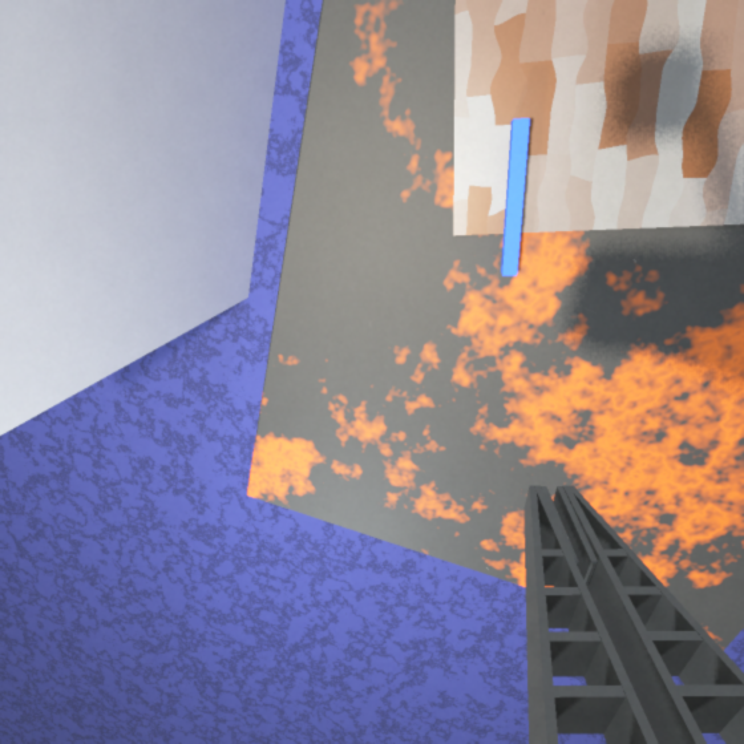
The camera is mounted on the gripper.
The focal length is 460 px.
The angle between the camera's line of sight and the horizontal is 65°.
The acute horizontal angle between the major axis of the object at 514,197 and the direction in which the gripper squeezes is 88°.
